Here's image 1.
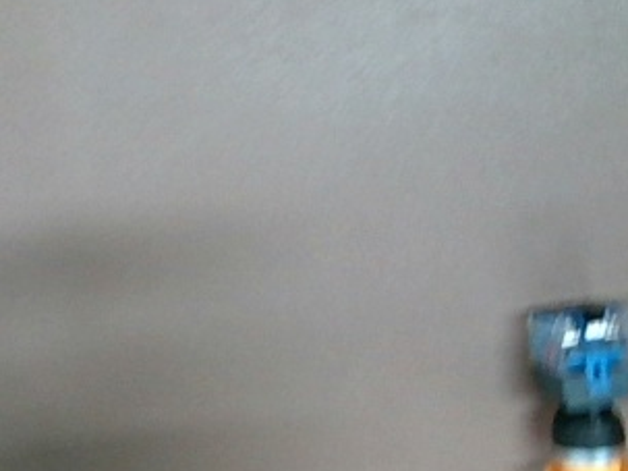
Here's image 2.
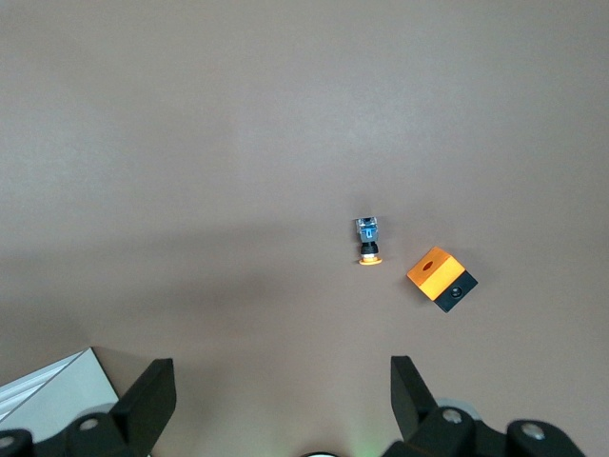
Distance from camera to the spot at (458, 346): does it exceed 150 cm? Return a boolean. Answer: False
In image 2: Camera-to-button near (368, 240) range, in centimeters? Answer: Roughly 60.5 cm.
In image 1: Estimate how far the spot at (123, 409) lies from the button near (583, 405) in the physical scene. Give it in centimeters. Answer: 19.4 cm
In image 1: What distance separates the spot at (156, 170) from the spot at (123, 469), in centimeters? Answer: Close to 13.5 cm.
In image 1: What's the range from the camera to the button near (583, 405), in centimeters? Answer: It's about 33.2 cm away.
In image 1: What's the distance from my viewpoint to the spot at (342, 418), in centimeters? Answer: About 35.6 cm.
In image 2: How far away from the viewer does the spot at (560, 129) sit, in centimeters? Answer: 60.8 cm.
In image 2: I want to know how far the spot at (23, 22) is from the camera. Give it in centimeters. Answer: 57.1 cm, roughly.
